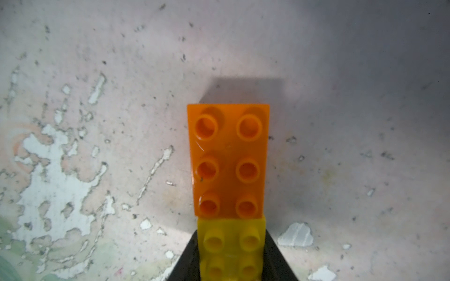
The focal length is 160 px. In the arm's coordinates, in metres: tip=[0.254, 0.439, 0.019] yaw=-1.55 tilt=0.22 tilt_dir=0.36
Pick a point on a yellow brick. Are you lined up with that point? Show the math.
Yellow brick: at (230, 243)
Spot straight below the gripper: (228, 235)
Error right in the image ≈ 0.002 m
Error up in the image ≈ 0.012 m (measured parallel to the ground, though from here the point appears below the landing spot)
Image right, in the arm's axes = (cos(yaw), sin(yaw)) = (cos(-1.55), sin(-1.55)) = (0.021, -1.000)
Image up, in the arm's axes = (-sin(yaw), cos(yaw)) = (1.000, 0.021)
Move = error right × image right + error up × image up = 0.002 × (0.021, -1.000) + 0.012 × (1.000, 0.021) = (0.012, -0.002) m
New position = tip + move = (0.254, 0.439) + (0.012, -0.002) = (0.266, 0.437) m
Length of the move = √(0.012² + (-0.002)²) = 0.012 m
Lined up (within 0.02 m)? 0.012 < 0.02, so yes
